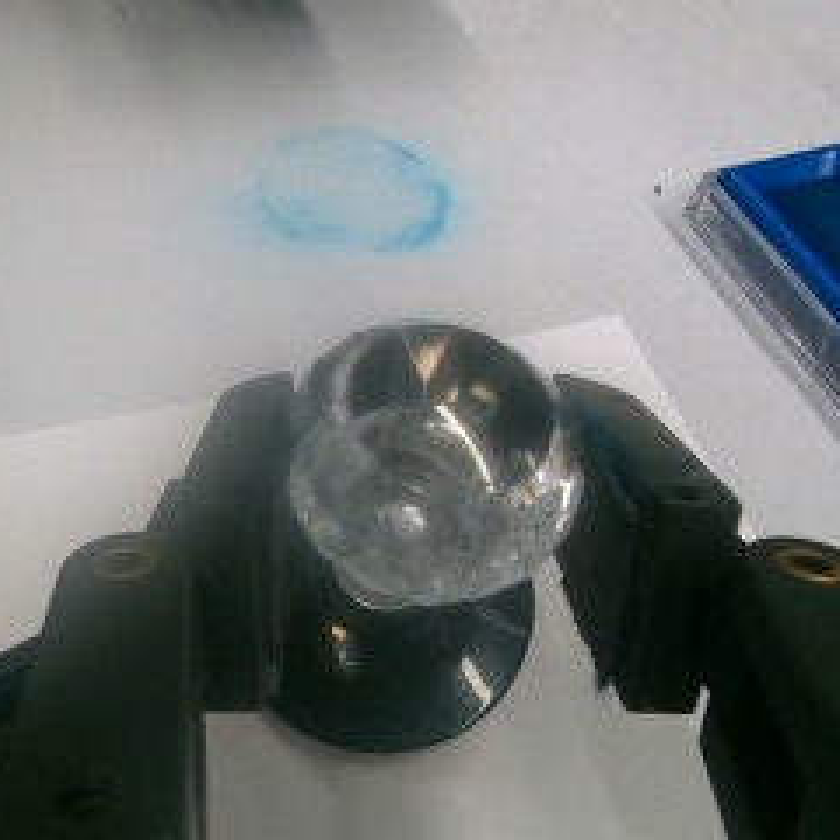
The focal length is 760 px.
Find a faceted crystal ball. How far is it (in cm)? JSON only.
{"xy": [435, 477], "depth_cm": 8.2}
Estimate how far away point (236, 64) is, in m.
0.217
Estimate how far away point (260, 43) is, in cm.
22.4
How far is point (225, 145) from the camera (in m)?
0.200
